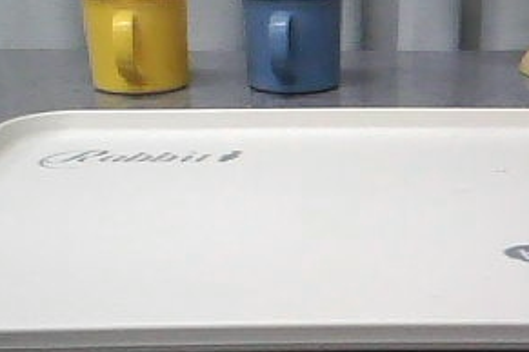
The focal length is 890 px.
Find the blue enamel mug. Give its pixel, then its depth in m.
(295, 33), 0.597 m
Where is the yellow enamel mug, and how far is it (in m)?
(139, 31), 0.591 m
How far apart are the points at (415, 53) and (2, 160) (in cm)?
41.5
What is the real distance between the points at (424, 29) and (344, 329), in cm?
55.3
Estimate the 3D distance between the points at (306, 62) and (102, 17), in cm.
13.7
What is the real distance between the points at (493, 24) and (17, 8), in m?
0.410
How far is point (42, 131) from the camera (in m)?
0.498
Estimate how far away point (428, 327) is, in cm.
26.7
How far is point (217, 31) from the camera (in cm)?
77.1
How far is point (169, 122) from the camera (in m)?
0.505
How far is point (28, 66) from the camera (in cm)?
78.0
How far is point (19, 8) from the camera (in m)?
0.762
